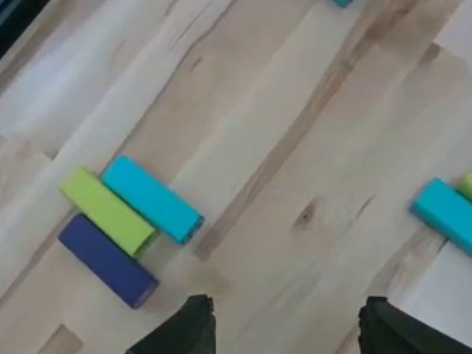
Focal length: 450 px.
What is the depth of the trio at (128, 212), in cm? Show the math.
Actual size ≈ 7.7 cm
Opposite edges: (84, 263), (158, 179)
Size in the image = √((158 - 84)² + (263 - 179)²) = 112 px
Depth = focal length × actual size / size in the image = 450 × 7.7 / 112 = 30.9 cm
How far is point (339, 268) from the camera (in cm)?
30.0
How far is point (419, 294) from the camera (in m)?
0.291
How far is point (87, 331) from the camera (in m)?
0.316
